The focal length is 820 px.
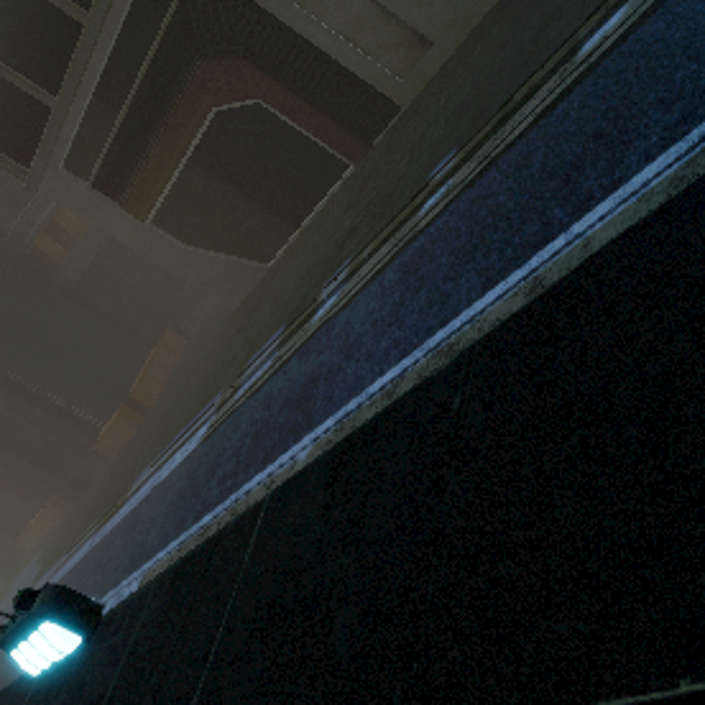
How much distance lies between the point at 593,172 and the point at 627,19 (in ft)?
7.99

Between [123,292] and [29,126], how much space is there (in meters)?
9.68

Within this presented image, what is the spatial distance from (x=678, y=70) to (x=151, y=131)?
1378cm

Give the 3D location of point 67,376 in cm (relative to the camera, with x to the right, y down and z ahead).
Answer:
(-952, 80, 2654)

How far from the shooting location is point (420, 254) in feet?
34.7

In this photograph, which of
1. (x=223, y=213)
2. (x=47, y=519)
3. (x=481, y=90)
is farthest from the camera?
(x=47, y=519)

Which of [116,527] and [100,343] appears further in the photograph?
[100,343]

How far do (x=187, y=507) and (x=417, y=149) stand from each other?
24.1 feet

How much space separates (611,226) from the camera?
6.61 meters

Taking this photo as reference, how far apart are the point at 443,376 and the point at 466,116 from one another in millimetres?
10267

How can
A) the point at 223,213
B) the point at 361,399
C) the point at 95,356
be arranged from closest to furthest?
the point at 361,399, the point at 223,213, the point at 95,356

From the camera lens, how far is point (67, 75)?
17.6 metres

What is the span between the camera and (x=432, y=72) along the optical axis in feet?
51.9

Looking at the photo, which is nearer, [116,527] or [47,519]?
[116,527]

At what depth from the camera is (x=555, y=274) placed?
6997 mm

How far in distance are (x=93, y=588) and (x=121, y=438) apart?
10051mm

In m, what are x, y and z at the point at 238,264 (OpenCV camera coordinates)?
(-2.99, -2.27, 20.89)

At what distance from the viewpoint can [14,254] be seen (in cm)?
2649

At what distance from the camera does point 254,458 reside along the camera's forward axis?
1220 centimetres

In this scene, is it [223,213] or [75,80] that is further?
[223,213]

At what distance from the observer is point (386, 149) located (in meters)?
15.9

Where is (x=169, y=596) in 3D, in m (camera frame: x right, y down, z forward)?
(-0.91, 1.19, 3.96)

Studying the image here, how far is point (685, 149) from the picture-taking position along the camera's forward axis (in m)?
6.27
